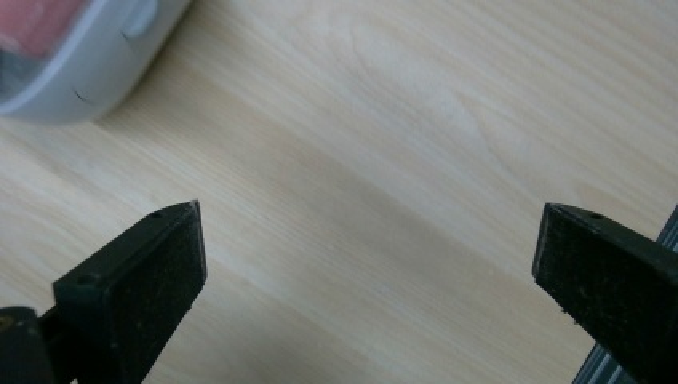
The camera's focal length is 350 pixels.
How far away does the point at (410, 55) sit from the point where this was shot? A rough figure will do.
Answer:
It's about 20 cm away.
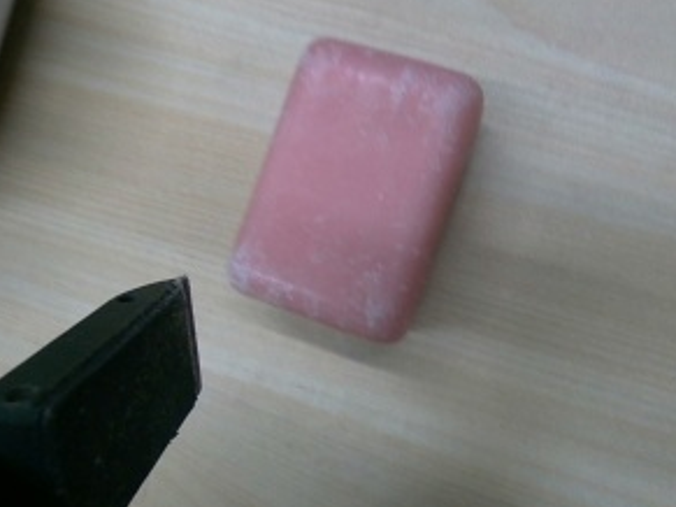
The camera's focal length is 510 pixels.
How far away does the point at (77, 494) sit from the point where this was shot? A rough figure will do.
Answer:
It's about 6 cm away.
